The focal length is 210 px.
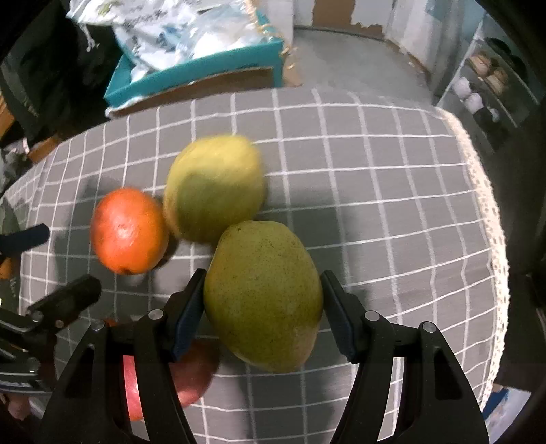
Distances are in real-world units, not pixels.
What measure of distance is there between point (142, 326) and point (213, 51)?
426mm

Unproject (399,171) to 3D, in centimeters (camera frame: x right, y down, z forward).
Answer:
(12.9, -4.7, 16.6)

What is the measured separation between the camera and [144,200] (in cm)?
13.1

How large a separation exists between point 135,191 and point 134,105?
307 mm

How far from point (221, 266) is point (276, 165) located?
0.112 metres

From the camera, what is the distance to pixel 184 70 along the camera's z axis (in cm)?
27.8

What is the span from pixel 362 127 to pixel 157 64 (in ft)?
1.318

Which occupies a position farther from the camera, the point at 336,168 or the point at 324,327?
the point at 336,168

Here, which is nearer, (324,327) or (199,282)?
(199,282)

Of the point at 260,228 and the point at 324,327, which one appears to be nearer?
the point at 260,228

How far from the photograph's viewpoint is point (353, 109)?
0.171m

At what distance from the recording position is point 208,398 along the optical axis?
119 millimetres

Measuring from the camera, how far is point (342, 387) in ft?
0.388

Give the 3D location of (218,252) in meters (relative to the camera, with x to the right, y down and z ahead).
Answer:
(-0.022, 0.015, 0.101)

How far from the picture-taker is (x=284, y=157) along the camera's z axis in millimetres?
178

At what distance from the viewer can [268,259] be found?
87 mm

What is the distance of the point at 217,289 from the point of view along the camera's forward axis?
0.289 feet

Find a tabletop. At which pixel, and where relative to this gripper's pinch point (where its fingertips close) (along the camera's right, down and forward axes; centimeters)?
(392, 205), offset (11.2, -5.0, 3.2)
